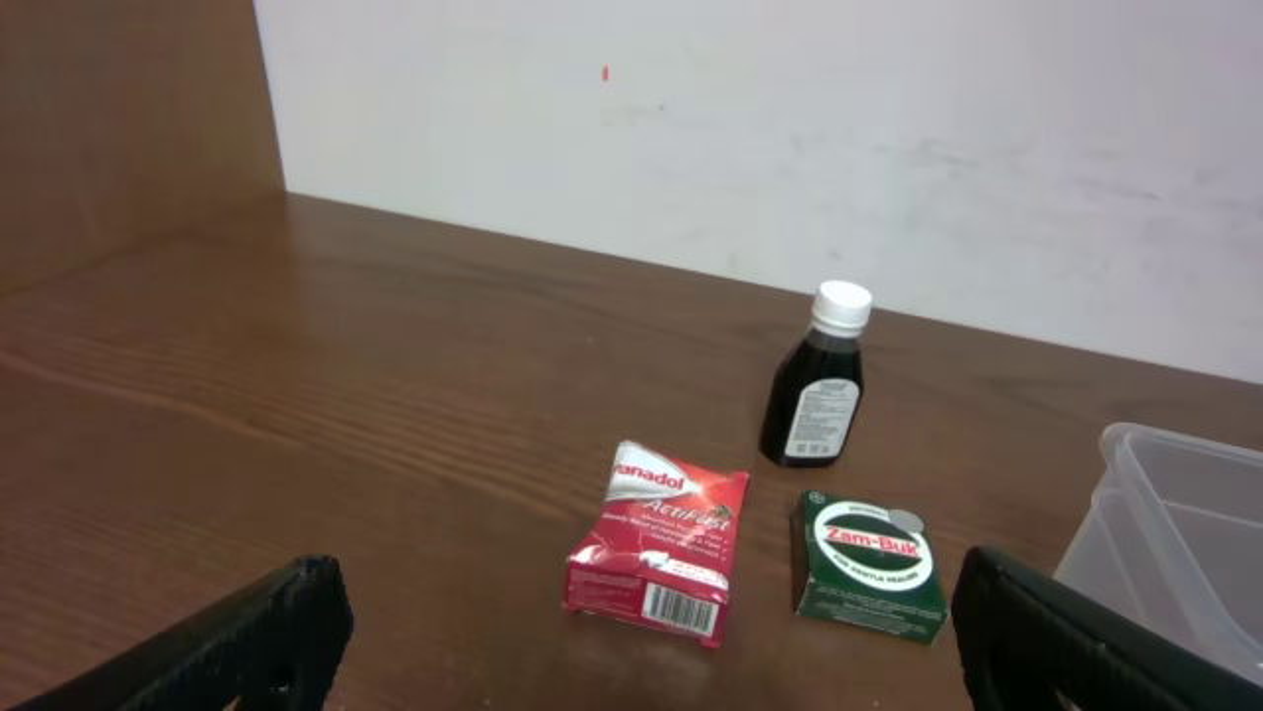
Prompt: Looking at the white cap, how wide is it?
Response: 0.028 m

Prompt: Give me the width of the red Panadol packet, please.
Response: 0.061 m

